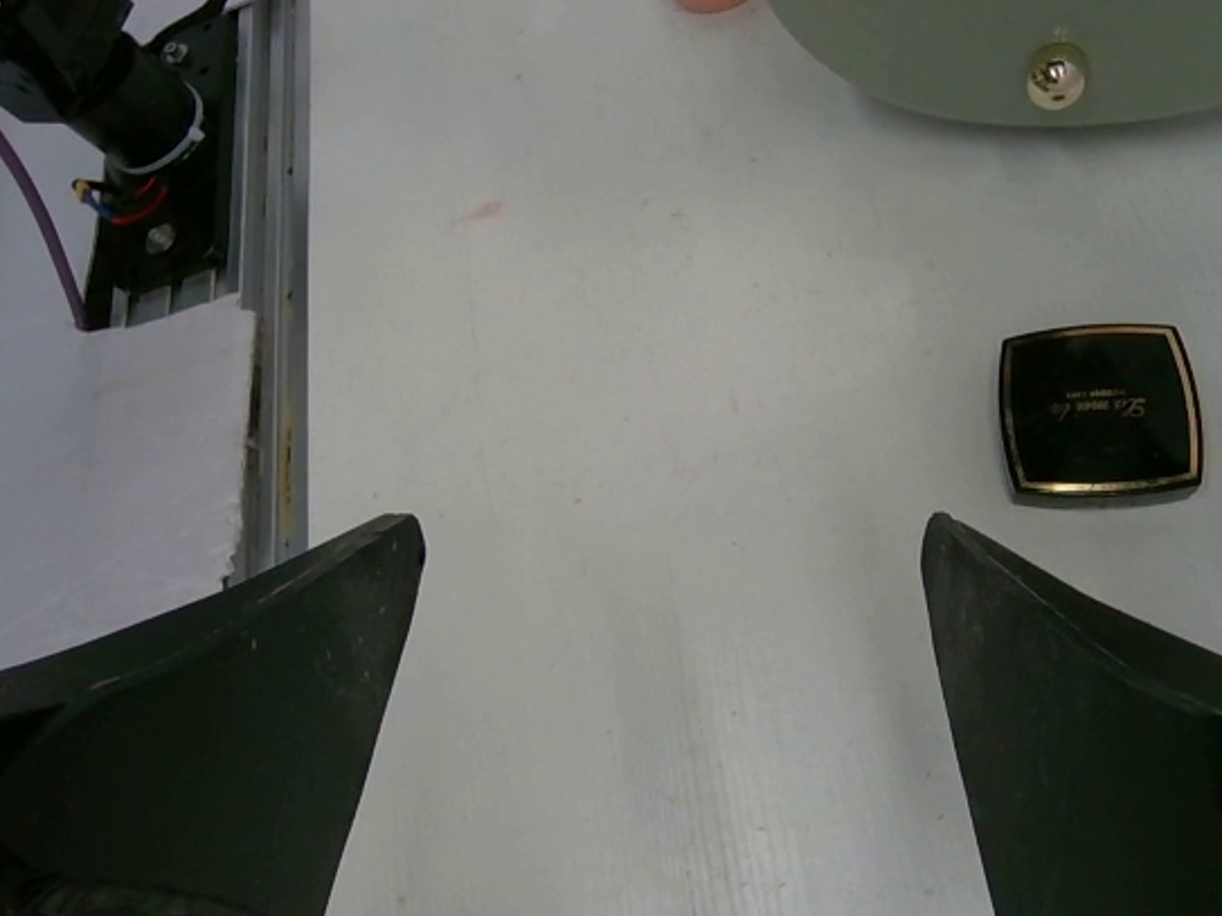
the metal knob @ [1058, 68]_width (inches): 0.8
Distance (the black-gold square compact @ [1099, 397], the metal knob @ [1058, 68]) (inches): 4.8
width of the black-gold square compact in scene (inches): 2.6
